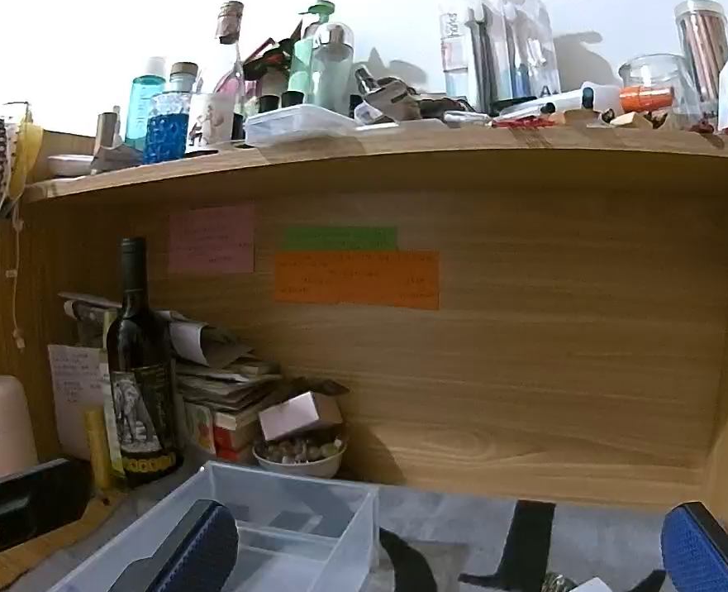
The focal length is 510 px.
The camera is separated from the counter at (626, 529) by 38 centimetres.
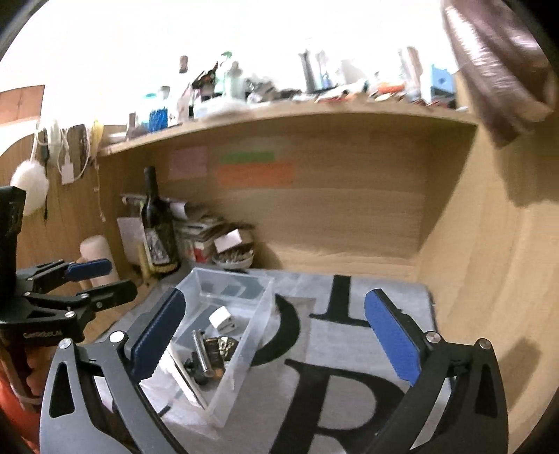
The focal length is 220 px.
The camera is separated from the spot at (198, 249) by 50 centimetres.
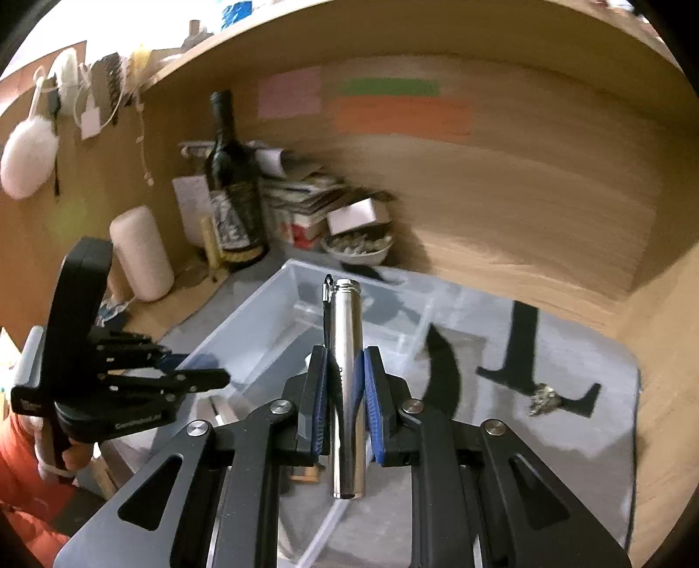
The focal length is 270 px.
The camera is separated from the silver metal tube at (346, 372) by 11 centimetres.
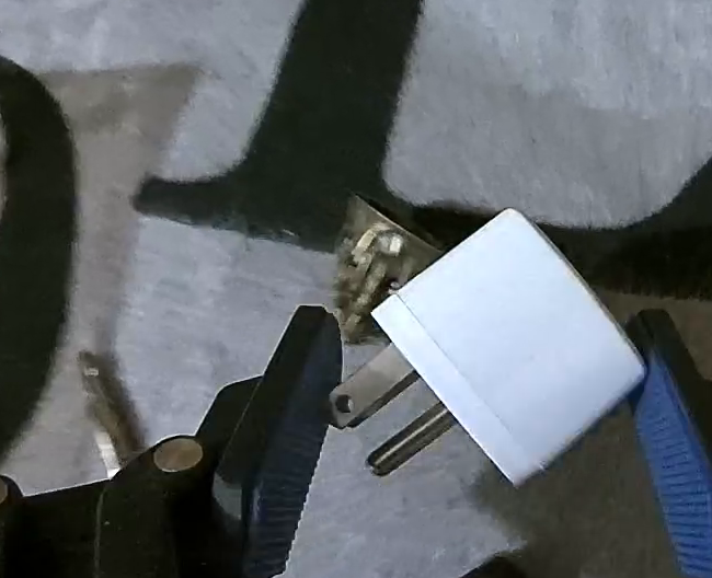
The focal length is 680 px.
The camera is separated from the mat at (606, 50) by 18 centimetres.
